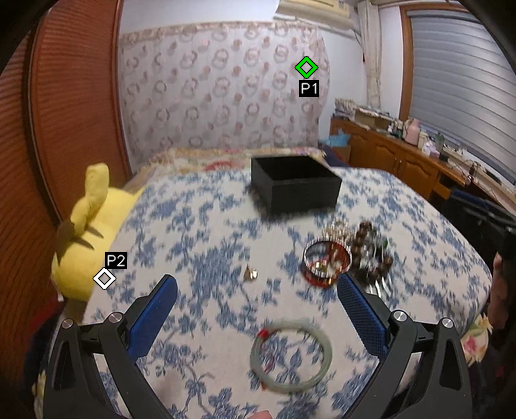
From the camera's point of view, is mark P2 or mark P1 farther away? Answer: Mark P1
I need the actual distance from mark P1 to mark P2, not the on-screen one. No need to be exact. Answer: 2.41m
